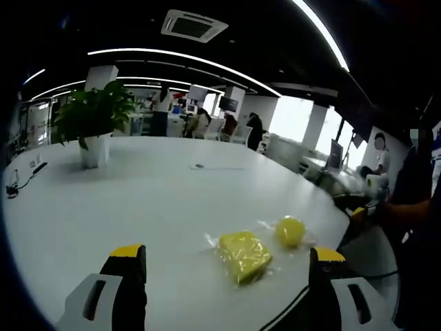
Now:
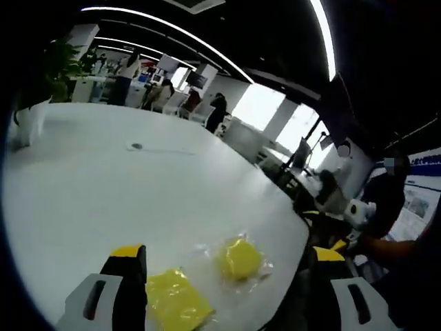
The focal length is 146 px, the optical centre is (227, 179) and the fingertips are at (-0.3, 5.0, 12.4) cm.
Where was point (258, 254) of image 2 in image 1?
[302, 226]
